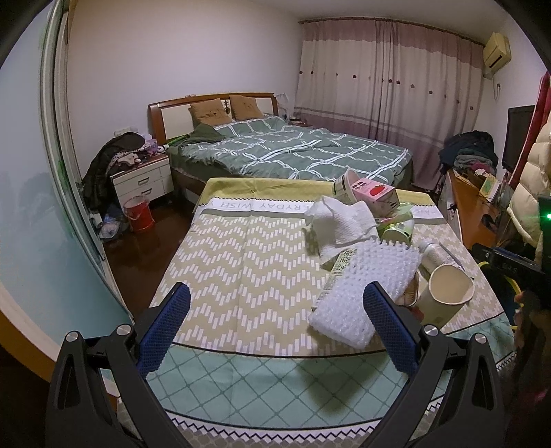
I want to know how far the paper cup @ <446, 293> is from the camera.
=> about 0.18 m
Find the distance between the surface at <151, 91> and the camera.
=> about 1.61 m
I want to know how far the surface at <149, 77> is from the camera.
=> about 1.51 m
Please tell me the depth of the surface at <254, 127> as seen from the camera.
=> about 2.24 m
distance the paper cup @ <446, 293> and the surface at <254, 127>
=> about 2.43 m
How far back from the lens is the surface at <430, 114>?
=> about 1.99 m
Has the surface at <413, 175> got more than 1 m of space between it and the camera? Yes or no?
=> yes
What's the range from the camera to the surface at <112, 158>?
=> about 1.36 m
